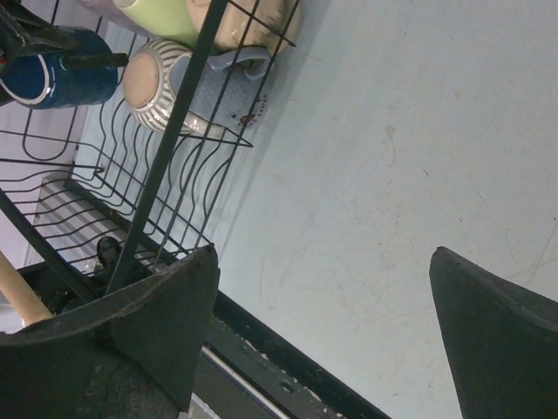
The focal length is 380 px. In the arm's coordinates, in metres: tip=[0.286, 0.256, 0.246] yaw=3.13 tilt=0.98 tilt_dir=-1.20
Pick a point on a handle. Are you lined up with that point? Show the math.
Handle: at (10, 281)
Going straight down, the gripper lands at: (443, 225)
Gap right in the image ≈ -0.359 m
Gap up in the image ≈ -0.055 m
Image right, in the arm's axes = (cos(yaw), sin(yaw)) = (cos(3.13), sin(3.13)) = (-1.000, 0.012)
Image up, in the arm's axes = (-sin(yaw), cos(yaw)) = (-0.012, -1.000)
Move = gap right · image right + gap up · image up = -0.359 · (-1.000, 0.012) + (-0.055) · (-0.012, -1.000) = (0.360, 0.051) m
Goal = tip + move = (0.286, 0.256) + (0.360, 0.051) = (0.646, 0.307) m
Length of the move = √(0.360² + 0.051²) = 0.364 m
Lined up (within 0.02 m)? 0.364 ≥ 0.02, so no
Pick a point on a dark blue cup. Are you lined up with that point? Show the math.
Dark blue cup: at (48, 83)
Going straight down, the gripper lands at: (443, 225)
Gap right in the image ≈ -0.359 m
Gap up in the image ≈ 0.141 m
Image right, in the arm's axes = (cos(yaw), sin(yaw)) = (cos(3.13), sin(3.13)) = (-1.000, 0.012)
Image up, in the arm's axes = (-sin(yaw), cos(yaw)) = (-0.012, -1.000)
Move = gap right · image right + gap up · image up = -0.359 · (-1.000, 0.012) + 0.141 · (-0.012, -1.000) = (0.357, -0.145) m
Goal = tip + move = (0.286, 0.256) + (0.357, -0.145) = (0.643, 0.111) m
Length of the move = √(0.357² + (-0.145)²) = 0.385 m
Lined up (within 0.02 m)? 0.385 ≥ 0.02, so no
